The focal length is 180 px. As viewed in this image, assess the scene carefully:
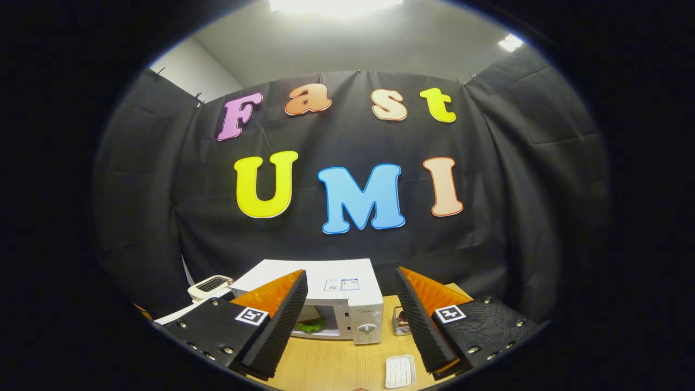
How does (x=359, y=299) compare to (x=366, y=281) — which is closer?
(x=359, y=299)

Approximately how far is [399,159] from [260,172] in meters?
0.60

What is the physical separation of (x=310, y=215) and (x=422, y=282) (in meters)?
0.61

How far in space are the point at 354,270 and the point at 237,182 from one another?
627mm

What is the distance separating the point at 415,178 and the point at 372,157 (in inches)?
8.48

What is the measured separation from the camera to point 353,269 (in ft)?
1.64

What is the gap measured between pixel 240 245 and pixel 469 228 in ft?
3.51

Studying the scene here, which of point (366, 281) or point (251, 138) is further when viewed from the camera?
point (251, 138)

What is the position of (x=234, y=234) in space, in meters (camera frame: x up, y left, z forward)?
(-0.180, 0.516, 0.644)

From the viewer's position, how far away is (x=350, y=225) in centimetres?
70.2

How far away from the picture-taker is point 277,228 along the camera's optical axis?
26.12 inches

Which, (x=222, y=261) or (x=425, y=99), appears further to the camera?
(x=425, y=99)

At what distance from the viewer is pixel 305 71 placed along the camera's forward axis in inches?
57.46

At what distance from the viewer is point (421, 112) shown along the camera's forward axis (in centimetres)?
73.2

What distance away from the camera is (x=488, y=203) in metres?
0.66

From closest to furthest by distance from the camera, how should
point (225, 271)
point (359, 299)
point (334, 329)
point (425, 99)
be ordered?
point (359, 299) → point (334, 329) → point (225, 271) → point (425, 99)

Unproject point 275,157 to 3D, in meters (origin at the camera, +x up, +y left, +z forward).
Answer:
(0.198, 0.309, 0.667)

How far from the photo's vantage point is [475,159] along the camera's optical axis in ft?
2.30

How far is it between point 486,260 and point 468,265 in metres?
0.11

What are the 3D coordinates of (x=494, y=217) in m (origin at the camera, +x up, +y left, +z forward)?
(-0.104, -0.729, 0.637)

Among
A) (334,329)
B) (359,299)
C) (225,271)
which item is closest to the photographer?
(359,299)

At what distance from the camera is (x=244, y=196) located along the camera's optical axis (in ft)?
2.13

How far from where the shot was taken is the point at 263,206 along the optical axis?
25.74 inches
